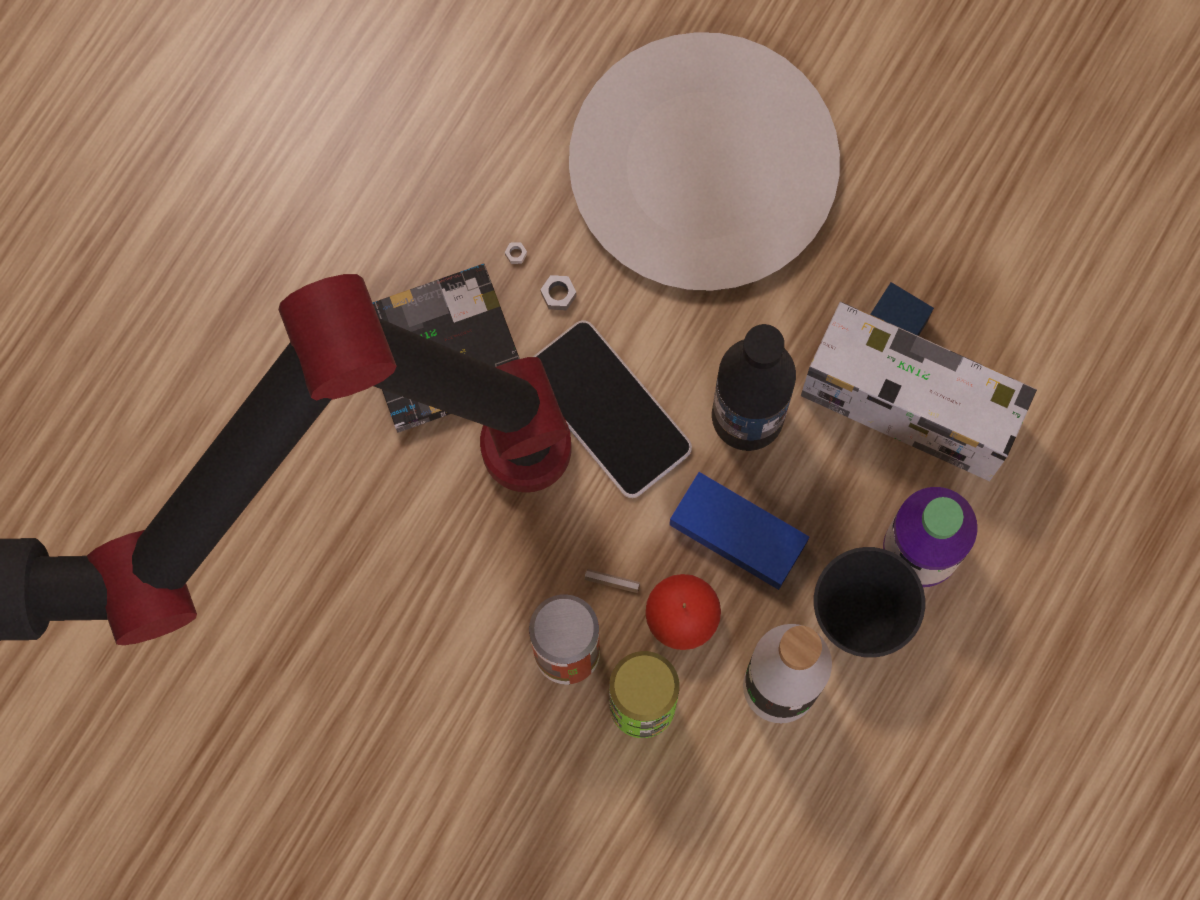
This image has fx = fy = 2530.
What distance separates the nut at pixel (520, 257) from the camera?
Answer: about 211cm
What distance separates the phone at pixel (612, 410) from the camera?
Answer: about 208cm
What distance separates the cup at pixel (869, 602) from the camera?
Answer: about 205cm
